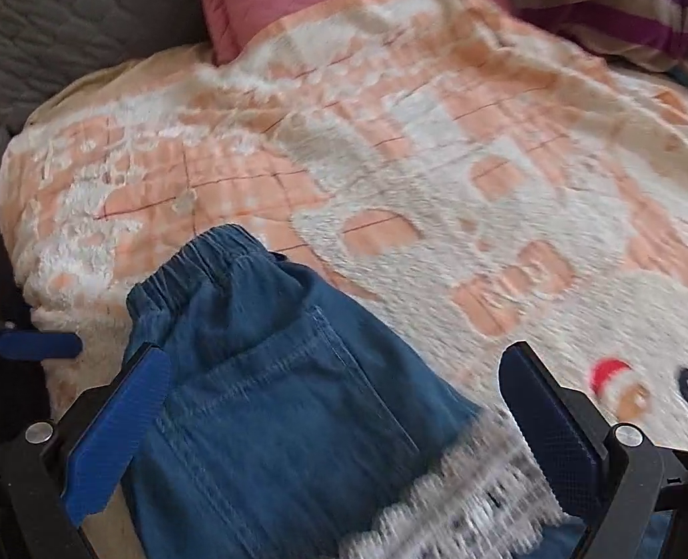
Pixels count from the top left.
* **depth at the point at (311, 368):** 20.6 cm.
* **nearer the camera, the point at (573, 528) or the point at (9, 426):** The point at (573, 528).
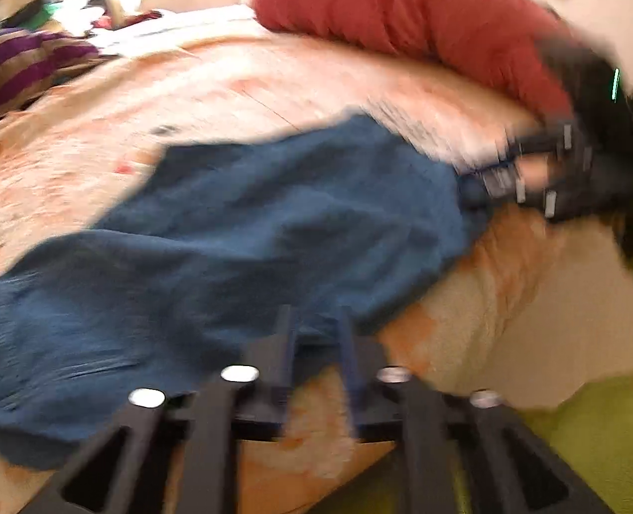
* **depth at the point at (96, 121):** 35.0 cm.
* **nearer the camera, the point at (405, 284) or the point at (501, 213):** The point at (405, 284).
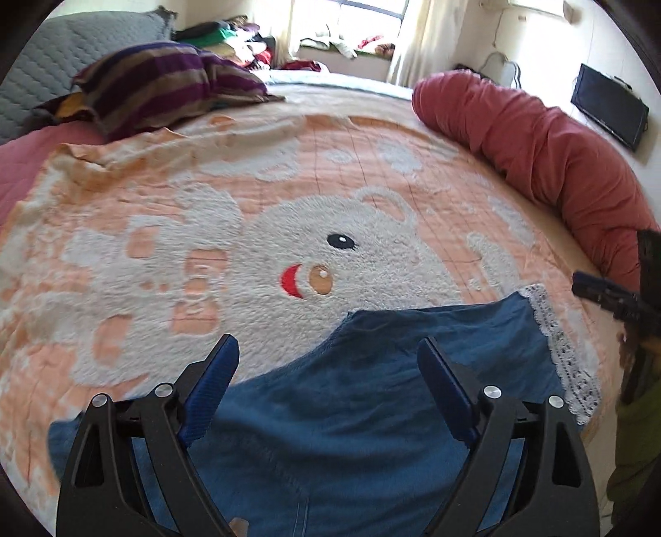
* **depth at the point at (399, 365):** 18.6 cm.
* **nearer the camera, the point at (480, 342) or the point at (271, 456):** The point at (271, 456).
